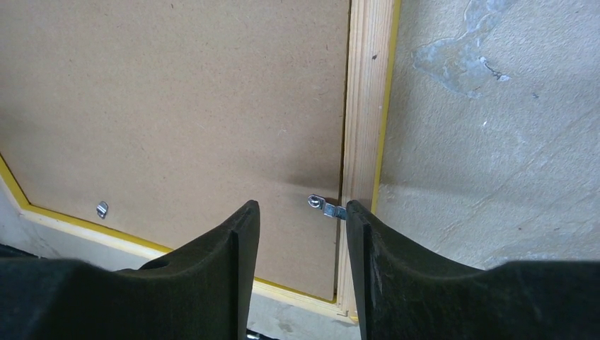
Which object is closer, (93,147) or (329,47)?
(329,47)

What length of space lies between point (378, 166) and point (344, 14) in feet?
0.213

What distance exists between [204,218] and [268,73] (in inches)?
4.49

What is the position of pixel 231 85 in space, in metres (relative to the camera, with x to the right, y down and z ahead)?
(-0.036, -0.044, 0.149)

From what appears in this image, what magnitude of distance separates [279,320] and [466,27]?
24.8 centimetres

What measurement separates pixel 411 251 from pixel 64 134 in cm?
24.9

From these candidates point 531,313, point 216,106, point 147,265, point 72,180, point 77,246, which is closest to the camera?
point 531,313

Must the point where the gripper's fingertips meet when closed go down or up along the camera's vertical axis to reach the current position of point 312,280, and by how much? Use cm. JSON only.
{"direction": "down", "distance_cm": 5.1}

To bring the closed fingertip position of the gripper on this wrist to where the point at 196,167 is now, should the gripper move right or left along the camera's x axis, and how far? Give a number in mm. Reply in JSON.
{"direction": "left", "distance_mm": 65}

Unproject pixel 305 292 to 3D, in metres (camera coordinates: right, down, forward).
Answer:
(0.000, 0.077, 0.203)

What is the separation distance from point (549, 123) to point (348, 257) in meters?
0.112

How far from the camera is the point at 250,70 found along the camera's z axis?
0.464 feet

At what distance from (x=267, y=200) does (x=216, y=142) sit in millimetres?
43

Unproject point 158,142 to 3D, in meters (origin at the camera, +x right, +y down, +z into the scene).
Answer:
(-0.090, -0.020, 0.187)

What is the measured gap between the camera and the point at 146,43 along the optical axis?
0.155 metres

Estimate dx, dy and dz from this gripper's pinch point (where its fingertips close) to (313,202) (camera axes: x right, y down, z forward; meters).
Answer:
(0.006, 0.000, 0.015)

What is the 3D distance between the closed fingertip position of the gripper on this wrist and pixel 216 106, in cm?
6.8

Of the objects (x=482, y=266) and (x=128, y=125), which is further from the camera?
(x=128, y=125)

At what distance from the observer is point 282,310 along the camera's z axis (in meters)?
0.254

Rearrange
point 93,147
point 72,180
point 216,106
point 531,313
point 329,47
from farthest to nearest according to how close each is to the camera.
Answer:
point 72,180 → point 93,147 → point 216,106 → point 329,47 → point 531,313

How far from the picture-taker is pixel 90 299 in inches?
1.46

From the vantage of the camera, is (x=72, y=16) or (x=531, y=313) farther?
(x=72, y=16)

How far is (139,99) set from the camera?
0.575 ft

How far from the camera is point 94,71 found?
178 mm

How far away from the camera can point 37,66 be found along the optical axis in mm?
194

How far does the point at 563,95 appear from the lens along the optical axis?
116 mm

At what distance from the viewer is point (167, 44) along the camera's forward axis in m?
0.151
